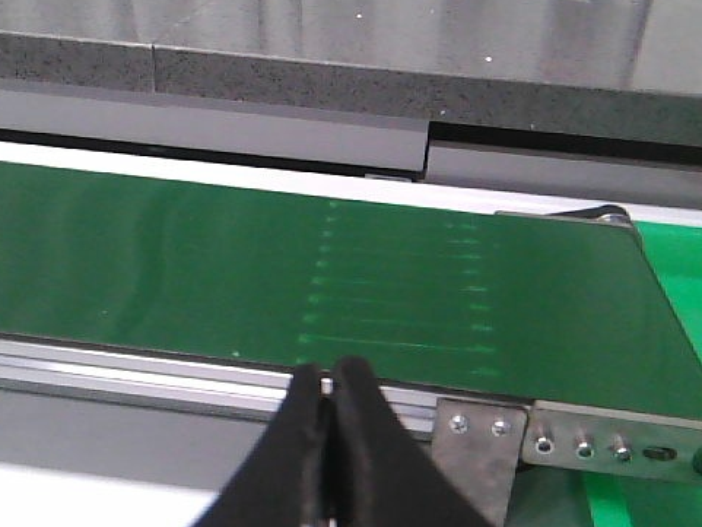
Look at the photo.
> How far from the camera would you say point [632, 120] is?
54.5 cm.
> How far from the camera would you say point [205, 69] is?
54.4 cm.
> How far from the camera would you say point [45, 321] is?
29.0 cm.
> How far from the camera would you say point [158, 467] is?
32.3 cm.
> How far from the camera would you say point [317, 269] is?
34.1 cm.
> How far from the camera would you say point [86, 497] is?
30.7 cm.
